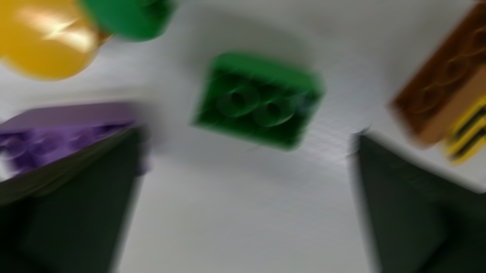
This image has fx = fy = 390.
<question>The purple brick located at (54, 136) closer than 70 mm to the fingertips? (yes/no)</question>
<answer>No.</answer>
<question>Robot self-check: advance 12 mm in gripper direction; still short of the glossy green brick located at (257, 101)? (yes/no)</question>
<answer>Yes.</answer>
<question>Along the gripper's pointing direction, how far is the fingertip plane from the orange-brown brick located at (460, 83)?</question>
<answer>26 mm.</answer>
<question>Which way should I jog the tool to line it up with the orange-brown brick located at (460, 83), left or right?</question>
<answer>Right.</answer>
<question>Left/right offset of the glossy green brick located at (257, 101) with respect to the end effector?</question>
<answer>4 mm right.</answer>
